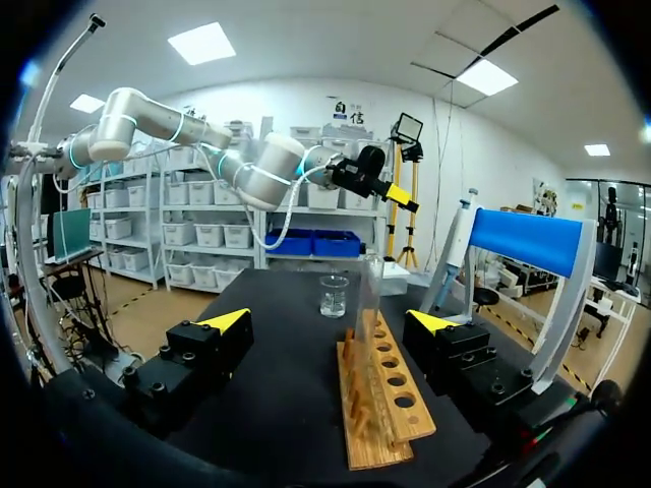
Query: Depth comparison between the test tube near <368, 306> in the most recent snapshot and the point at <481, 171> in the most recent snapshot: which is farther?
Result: The point at <481, 171> in the most recent snapshot
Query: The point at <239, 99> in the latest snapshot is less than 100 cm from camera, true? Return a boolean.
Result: False
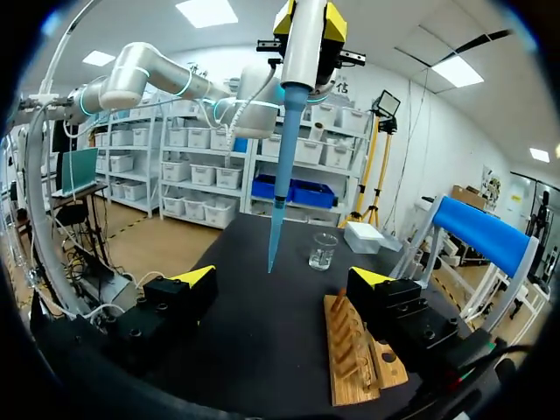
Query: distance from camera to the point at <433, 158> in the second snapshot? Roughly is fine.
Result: 215 cm
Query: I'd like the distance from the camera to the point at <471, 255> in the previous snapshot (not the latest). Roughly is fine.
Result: 38 cm
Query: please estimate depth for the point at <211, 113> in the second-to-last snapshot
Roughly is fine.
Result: 211 cm
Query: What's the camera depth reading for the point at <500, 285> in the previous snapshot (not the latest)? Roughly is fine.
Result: 213 cm
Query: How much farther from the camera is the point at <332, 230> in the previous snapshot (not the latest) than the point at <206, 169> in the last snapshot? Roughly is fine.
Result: 54 cm
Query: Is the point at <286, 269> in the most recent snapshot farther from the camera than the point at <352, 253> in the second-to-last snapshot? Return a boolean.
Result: False
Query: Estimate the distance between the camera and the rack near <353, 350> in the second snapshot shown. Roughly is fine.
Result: 18 cm
